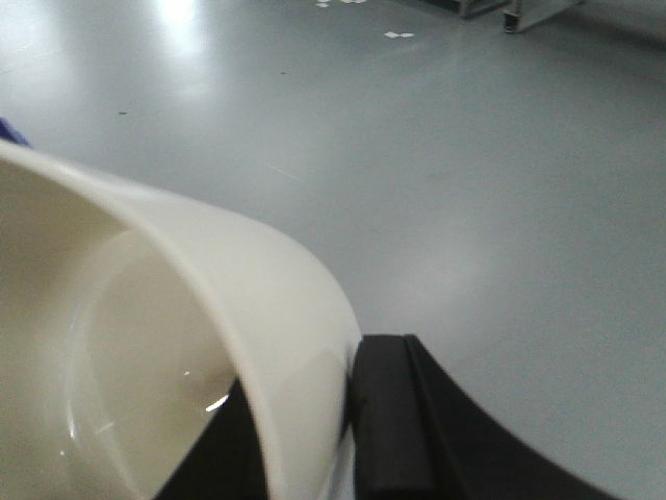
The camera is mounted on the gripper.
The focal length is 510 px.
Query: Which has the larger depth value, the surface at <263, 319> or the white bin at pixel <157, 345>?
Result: the white bin at pixel <157, 345>
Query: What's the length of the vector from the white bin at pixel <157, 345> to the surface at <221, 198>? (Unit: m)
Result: 1.5 m
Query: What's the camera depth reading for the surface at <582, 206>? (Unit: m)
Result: 1.6 m
